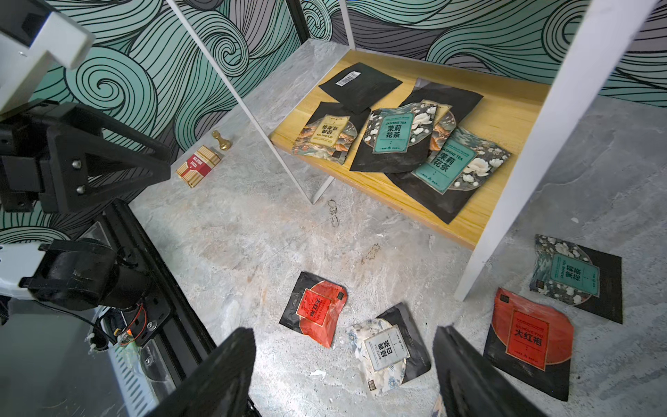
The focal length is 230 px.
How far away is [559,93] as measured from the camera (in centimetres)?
8.1

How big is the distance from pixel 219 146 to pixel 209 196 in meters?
0.138

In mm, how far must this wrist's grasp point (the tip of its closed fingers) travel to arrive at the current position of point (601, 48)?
123

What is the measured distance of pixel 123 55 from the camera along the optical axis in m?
0.522

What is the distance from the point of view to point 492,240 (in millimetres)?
163

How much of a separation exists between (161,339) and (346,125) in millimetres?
441

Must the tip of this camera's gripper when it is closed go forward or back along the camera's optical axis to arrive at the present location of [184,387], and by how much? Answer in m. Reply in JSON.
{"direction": "back", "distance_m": 0.030}

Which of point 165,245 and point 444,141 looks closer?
point 444,141

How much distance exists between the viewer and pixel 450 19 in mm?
506

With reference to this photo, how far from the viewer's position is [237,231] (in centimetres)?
45.9

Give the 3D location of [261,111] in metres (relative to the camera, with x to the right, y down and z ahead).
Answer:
(-0.210, -0.238, 0.629)

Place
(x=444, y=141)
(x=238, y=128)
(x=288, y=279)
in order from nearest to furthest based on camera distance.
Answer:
(x=444, y=141) → (x=288, y=279) → (x=238, y=128)

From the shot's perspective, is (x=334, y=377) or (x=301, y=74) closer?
(x=334, y=377)

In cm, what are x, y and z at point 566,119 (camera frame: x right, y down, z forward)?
(8.2, -2.9, 8.4)

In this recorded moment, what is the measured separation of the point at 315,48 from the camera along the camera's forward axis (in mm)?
708

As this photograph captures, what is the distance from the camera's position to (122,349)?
1.280 feet

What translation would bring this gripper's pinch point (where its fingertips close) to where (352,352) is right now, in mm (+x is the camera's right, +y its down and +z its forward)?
(17, 135, 223)

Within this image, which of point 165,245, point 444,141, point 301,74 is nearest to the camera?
point 444,141

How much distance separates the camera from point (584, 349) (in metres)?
0.262

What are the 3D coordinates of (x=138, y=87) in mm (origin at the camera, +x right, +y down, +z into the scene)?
(-484, -265, 562)

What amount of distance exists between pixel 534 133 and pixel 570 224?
1.091 feet

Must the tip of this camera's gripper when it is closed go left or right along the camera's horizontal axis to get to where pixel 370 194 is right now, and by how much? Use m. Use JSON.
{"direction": "right", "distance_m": 0.032}

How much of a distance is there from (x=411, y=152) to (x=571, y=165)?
0.313 m

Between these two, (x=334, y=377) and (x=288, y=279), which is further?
(x=288, y=279)

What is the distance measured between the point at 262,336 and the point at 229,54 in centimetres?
70.3

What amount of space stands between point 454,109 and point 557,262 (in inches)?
9.31

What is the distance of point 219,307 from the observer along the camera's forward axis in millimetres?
395
